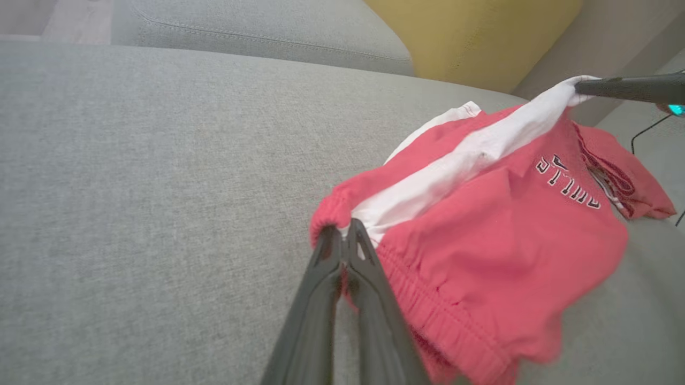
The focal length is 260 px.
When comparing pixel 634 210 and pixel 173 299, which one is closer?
pixel 173 299

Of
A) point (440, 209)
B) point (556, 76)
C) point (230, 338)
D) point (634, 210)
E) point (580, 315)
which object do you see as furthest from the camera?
point (556, 76)

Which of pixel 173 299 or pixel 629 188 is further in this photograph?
pixel 629 188

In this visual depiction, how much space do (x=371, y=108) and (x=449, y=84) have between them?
243mm

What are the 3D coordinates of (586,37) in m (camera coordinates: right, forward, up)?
(0.591, 0.594, 0.403)

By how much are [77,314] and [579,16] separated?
0.983 m

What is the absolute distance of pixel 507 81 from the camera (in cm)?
67.7

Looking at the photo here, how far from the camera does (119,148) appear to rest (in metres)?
0.150

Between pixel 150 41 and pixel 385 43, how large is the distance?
1.402ft

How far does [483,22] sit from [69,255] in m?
0.700

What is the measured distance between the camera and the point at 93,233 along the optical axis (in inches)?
4.66

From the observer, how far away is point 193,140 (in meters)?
0.170

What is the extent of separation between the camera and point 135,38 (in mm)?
344

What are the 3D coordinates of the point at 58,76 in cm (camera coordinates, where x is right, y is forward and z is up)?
(-20.3, 17.4, 9.2)

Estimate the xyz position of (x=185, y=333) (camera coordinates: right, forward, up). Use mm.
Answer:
(-66, 108, -55)

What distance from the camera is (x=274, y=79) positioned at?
0.253 m

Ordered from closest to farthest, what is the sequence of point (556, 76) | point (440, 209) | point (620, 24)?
point (440, 209)
point (620, 24)
point (556, 76)

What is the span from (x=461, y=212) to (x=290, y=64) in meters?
0.251

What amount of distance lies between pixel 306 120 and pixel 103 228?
0.508 ft

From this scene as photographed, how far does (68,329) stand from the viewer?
0.314 feet

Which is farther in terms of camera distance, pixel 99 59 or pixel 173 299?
pixel 99 59

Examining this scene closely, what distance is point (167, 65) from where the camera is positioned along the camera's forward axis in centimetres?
22.0

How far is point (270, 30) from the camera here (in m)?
0.414
